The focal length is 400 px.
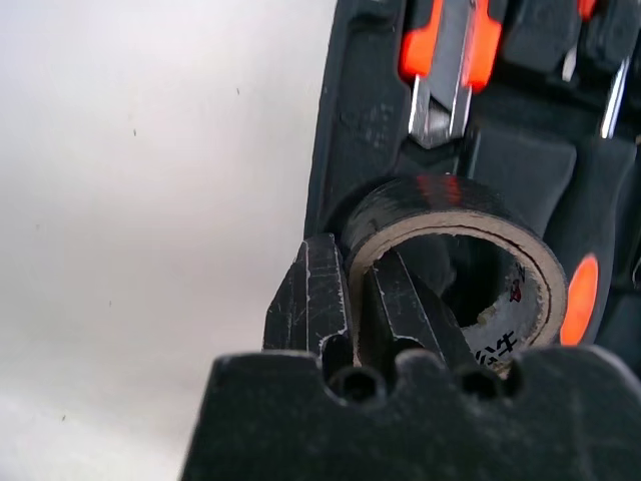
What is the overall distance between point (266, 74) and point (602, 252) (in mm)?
118

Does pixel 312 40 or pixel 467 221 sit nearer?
pixel 467 221

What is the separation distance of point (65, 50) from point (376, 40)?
0.313ft

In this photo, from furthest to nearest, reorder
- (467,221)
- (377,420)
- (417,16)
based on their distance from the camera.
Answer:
(417,16) > (467,221) > (377,420)

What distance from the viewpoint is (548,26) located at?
0.114 m

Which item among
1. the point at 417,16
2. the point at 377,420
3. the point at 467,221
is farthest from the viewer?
the point at 417,16

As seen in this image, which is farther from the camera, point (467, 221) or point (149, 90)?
point (149, 90)

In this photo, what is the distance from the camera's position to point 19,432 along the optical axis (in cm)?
12.6

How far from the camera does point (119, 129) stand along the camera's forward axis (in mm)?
124

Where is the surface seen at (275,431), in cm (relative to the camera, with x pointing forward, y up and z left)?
(5.0, -2.4, 0.5)

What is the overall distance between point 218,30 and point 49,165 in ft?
0.224

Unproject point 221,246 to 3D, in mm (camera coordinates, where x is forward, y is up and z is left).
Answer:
(129, -2, 31)

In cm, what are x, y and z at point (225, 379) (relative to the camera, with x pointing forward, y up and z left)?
(5.8, -2.0, 1.3)

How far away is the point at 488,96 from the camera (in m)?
0.121

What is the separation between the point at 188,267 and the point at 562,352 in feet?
0.345

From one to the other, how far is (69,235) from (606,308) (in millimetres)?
178

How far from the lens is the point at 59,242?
0.407ft

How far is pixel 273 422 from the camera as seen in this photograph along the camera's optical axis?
5.1 centimetres

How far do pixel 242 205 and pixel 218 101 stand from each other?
3.4 centimetres

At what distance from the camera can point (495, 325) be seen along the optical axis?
0.362 ft

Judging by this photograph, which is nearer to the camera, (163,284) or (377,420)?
(377,420)

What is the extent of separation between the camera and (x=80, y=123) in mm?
123

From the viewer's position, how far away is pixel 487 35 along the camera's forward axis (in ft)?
0.368
